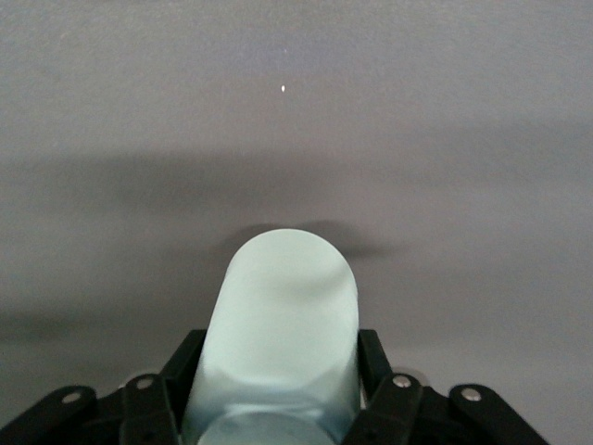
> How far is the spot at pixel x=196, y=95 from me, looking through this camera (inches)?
Roughly 6.8 in from the viewpoint.
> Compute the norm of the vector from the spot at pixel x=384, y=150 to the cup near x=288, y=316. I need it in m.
Somewhere around 0.099 m.
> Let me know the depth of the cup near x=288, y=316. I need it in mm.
The cup near x=288, y=316 sits about 131 mm away.
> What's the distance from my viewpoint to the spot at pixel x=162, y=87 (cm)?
Roughly 17.0 cm from the viewpoint.
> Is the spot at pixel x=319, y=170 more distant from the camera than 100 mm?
yes
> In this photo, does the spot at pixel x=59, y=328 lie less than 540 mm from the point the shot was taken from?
yes
